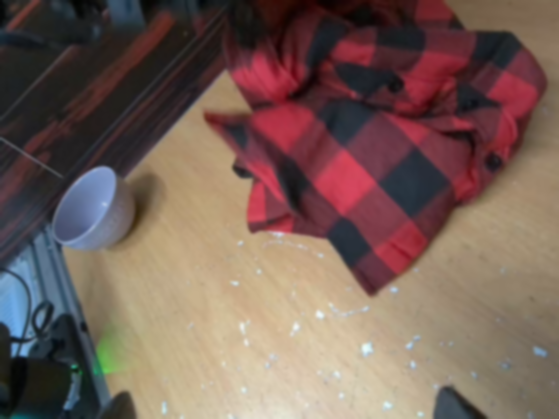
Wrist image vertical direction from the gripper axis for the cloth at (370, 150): up
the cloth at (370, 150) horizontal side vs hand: right
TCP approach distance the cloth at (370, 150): 19.4 cm
